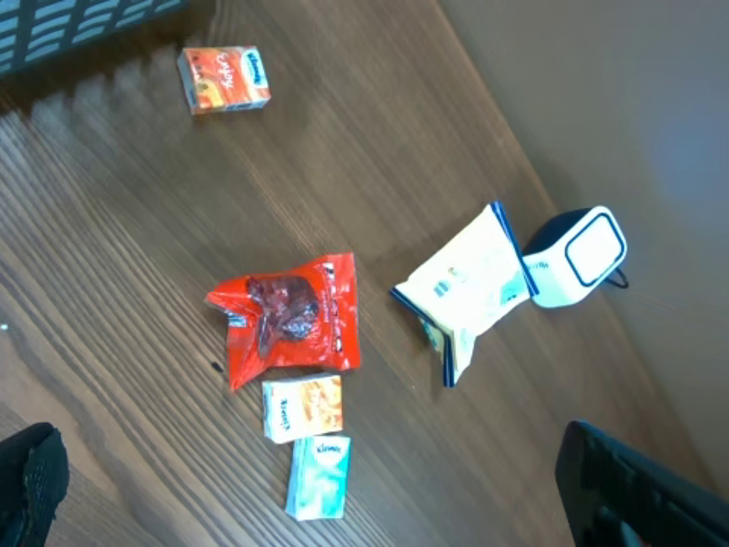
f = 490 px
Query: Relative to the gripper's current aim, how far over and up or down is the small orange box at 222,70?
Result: 8.0 cm left and 4.3 cm up
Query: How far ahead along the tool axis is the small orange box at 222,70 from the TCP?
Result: 40.0 cm
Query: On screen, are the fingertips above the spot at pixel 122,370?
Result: no
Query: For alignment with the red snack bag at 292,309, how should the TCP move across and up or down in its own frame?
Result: 1.7 cm left and 14.2 cm down
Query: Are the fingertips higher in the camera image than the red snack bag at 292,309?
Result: no
